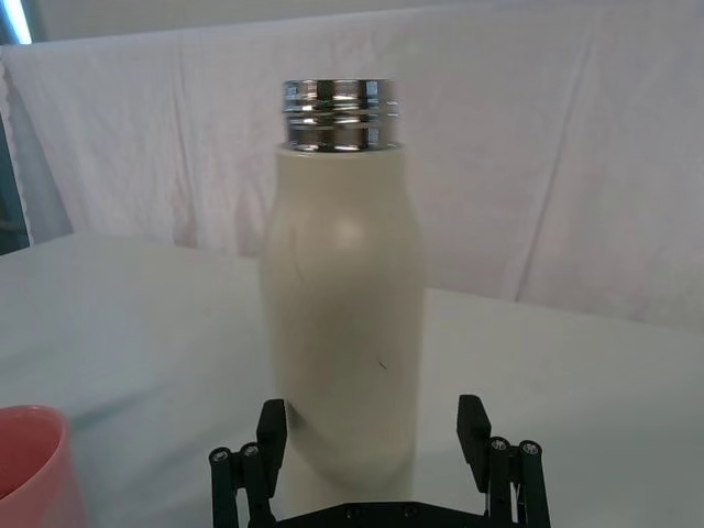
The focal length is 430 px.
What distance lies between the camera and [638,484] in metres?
0.260

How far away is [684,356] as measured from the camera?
15.17 inches

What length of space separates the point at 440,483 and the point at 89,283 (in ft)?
1.672

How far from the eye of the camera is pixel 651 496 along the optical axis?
25.3 cm

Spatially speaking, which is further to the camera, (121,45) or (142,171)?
(142,171)

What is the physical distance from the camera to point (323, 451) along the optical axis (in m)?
0.175

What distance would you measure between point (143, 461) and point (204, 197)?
0.489 m

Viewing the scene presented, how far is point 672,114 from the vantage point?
40.9cm

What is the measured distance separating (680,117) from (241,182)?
0.540m

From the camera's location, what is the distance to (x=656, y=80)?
40.5 cm

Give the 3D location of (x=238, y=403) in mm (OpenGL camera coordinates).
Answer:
(-91, -103, -336)

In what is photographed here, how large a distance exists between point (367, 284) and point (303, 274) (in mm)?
22

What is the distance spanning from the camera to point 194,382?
361 mm

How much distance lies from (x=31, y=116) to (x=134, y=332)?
0.613 meters

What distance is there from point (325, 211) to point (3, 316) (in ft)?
1.689

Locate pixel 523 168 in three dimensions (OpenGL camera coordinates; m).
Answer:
(0.184, 0.112, -0.474)

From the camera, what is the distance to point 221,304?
0.499 metres

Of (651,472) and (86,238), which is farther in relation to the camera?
(86,238)

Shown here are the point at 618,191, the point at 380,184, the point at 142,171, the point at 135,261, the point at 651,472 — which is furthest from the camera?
the point at 142,171

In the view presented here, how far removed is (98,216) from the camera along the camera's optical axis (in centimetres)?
81.2

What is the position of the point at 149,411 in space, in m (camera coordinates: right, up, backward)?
(-0.158, -0.107, -0.328)

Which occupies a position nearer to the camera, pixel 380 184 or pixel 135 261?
pixel 380 184

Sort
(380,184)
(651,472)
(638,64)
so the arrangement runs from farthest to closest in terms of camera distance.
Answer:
(638,64) → (651,472) → (380,184)
